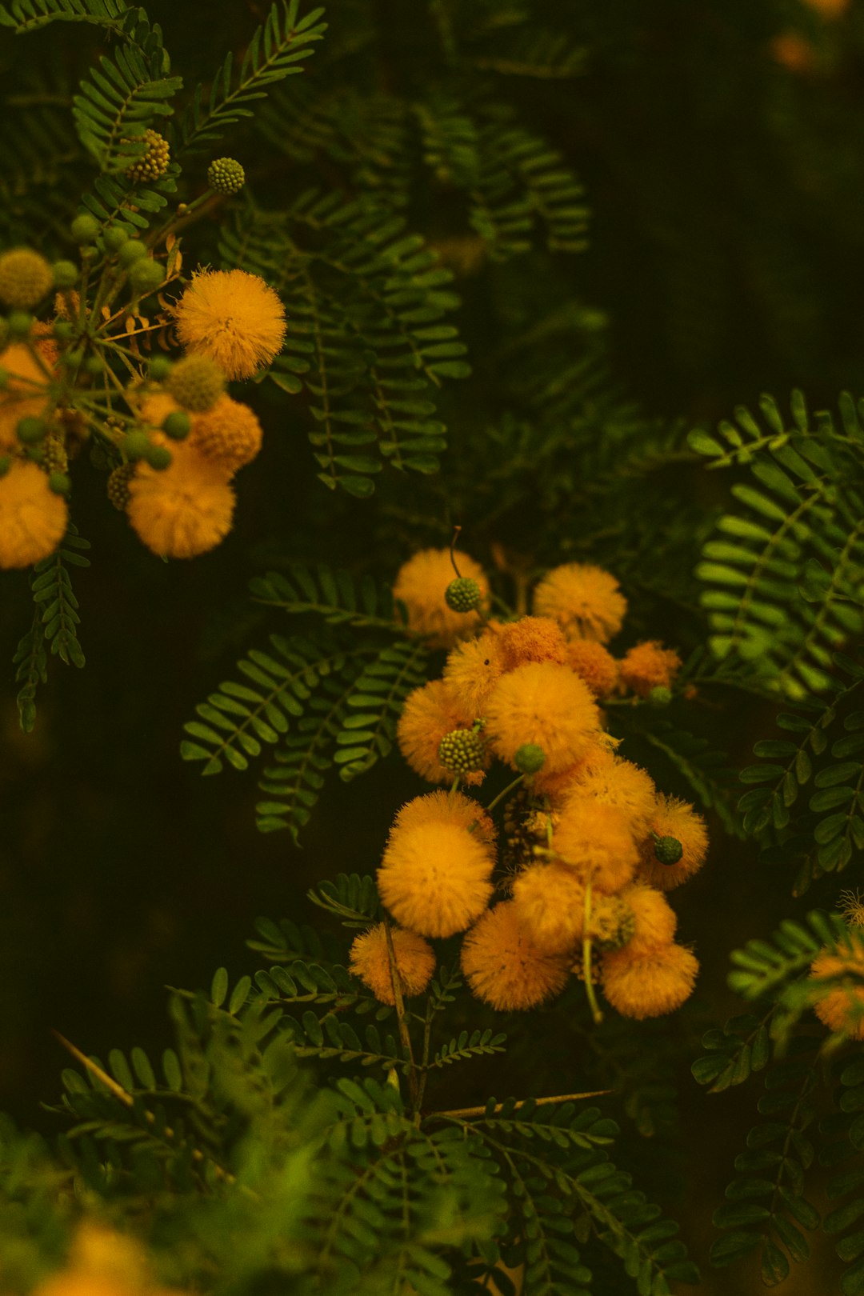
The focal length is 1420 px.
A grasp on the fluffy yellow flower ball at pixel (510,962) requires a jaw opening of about 11 mm.
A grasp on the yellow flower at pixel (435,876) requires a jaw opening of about 13 mm.
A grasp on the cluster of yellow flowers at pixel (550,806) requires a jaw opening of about 32 mm.
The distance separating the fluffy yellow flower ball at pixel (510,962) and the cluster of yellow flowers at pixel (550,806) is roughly 18 mm.
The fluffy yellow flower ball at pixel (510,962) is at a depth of 153 mm.
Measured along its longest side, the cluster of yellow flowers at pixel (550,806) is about 49 mm.
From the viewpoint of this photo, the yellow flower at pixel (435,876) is 151 mm away.
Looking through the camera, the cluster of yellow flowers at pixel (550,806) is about 159 mm away.
